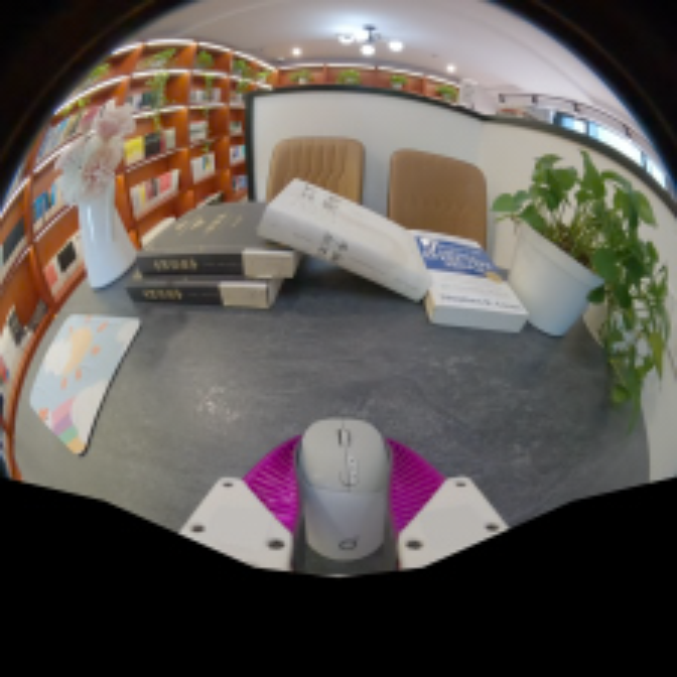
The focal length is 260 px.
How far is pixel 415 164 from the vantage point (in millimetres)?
732

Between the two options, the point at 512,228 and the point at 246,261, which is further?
the point at 512,228

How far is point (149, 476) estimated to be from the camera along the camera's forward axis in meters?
0.15

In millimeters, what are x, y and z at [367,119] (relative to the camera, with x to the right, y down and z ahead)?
(127, -988, 879)

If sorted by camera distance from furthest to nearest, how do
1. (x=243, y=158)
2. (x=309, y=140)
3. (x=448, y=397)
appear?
(x=243, y=158) → (x=309, y=140) → (x=448, y=397)

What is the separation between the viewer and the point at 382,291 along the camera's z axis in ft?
1.10

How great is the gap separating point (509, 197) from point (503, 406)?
0.23 meters

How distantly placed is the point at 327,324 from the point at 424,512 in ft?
0.76

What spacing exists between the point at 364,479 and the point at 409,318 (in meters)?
0.22

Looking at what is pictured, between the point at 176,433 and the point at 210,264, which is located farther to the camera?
the point at 210,264

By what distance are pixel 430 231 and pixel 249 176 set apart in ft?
3.04

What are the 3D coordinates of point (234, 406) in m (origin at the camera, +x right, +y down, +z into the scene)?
(-0.092, 0.060, 0.213)

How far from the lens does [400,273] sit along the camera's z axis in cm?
29.5

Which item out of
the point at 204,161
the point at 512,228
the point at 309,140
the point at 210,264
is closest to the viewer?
the point at 210,264

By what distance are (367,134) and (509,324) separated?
1115 mm

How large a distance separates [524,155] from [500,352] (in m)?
0.87

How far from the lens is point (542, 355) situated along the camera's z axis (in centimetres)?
27.3

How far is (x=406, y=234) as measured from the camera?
38.4cm

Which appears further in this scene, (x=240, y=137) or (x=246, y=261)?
(x=240, y=137)

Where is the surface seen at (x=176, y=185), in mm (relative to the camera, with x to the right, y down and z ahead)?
(-1437, -1344, 1704)

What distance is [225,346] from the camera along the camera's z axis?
26.0cm

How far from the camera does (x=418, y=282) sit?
11.87 inches

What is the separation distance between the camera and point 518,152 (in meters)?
0.60
